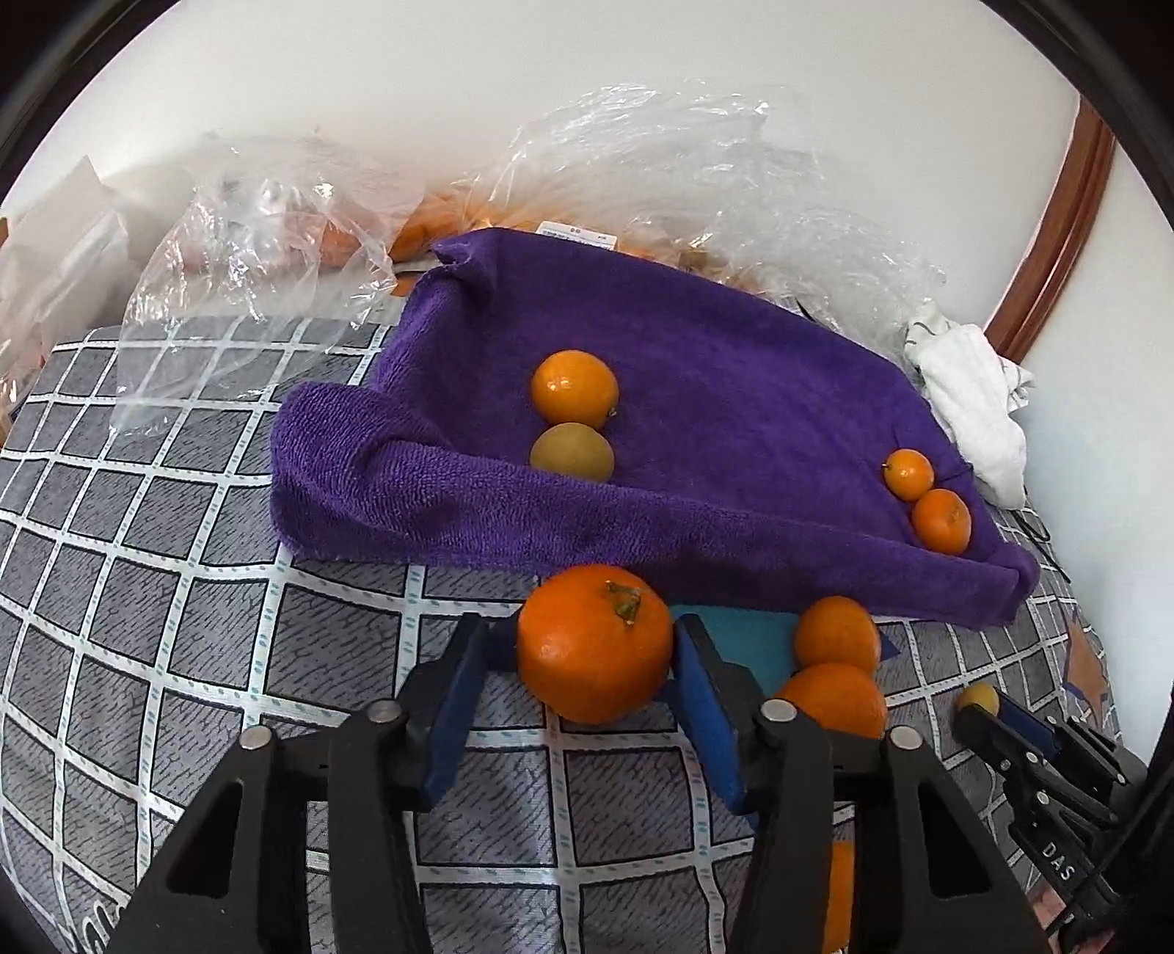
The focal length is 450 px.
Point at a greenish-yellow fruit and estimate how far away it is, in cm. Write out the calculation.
Pixel: (573, 453)
Edges: (535, 441), (614, 459)
Apparent size = √((614 − 535)² + (459 − 441)²) = 81 px
Actual size ≈ 2.7 cm
Depth = focal length × actual size ÷ apparent size = 450 × 2.7 ÷ 81 = 15.0 cm
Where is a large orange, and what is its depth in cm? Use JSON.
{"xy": [595, 643], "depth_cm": 10.1}
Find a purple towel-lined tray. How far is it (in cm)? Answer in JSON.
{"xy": [734, 382], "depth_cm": 24.6}
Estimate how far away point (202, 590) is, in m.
0.106
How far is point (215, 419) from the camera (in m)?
0.145
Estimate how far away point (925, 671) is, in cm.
15.5
